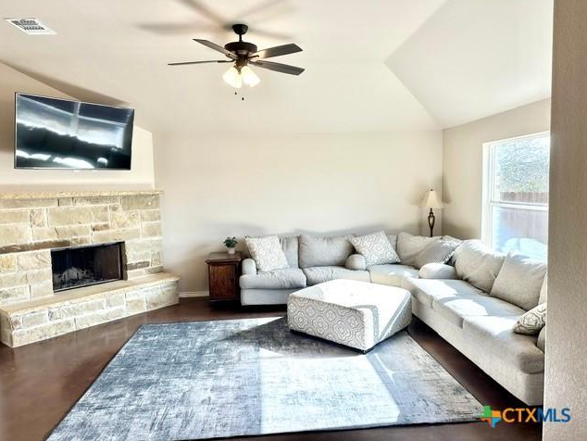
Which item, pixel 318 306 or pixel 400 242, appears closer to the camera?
pixel 318 306

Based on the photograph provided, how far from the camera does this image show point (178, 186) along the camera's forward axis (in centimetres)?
549

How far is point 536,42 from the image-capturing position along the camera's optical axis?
118 inches

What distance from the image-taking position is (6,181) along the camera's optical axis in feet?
13.4

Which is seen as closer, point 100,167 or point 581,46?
point 581,46

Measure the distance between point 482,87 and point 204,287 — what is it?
168 inches

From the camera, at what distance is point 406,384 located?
2936 millimetres

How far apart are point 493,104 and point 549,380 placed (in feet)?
12.2

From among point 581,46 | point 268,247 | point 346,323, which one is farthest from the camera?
point 268,247

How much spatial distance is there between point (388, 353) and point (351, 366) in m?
0.44

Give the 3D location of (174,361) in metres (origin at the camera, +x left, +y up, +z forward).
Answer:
(1.03, -1.23, 3.40)

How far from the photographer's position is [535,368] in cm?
246

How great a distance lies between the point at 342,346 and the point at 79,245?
10.6 feet

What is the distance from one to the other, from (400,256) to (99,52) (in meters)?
4.23

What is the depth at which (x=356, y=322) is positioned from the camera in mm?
3468

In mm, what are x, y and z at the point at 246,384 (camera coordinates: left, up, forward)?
(354, -1244, 2972)

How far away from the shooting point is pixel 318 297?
150 inches

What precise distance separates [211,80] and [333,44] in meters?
1.53

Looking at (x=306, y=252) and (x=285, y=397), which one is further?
(x=306, y=252)

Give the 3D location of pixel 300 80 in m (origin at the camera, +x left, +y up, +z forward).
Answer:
(-0.08, 1.61, 4.50)

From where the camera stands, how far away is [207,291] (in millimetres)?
5595

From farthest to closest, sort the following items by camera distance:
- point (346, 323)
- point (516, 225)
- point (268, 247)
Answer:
1. point (268, 247)
2. point (516, 225)
3. point (346, 323)

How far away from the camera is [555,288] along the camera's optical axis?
1229mm
